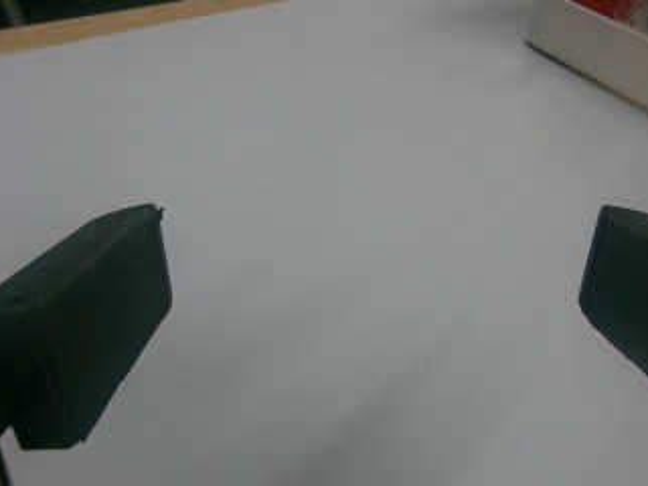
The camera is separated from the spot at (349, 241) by 8.8 inches.
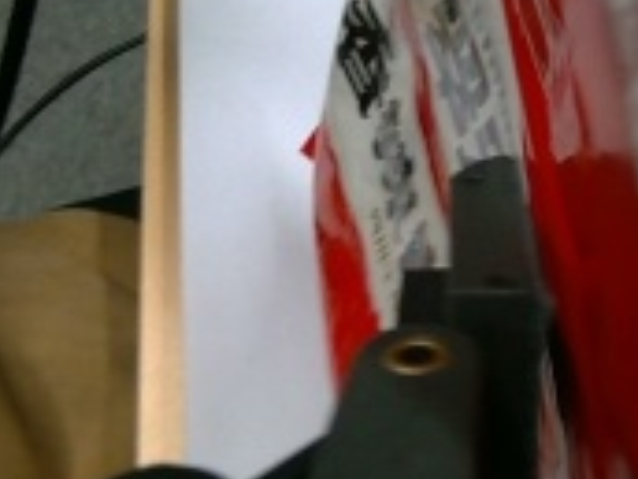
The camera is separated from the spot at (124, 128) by 45.6 inches.
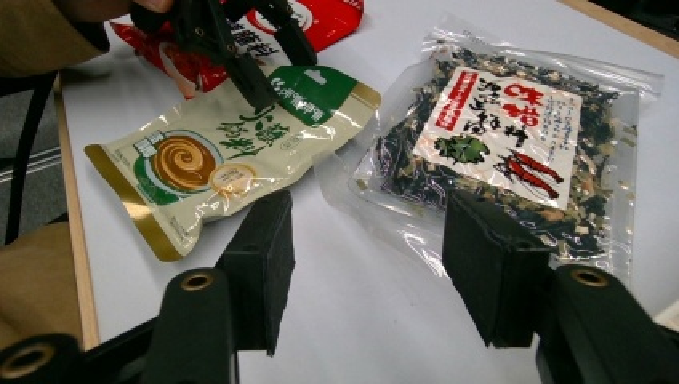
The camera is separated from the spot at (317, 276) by 8.0 inches.
